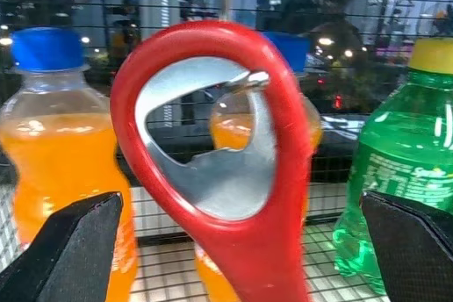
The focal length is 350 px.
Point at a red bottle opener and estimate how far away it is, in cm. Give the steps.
Position in the image: (235, 200)
Endpoints: (183, 228), (308, 142)
Size in pixels = sqrt((308 - 183)^2 + (228 - 142)^2) = 152 px
True size ≈ 4.3 cm
Depth = focal length * true size / size in pixels = 350 * 4.3 / 152 = 9.9 cm
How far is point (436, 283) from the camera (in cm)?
6.9
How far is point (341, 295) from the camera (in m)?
0.26
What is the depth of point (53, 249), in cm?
6.7
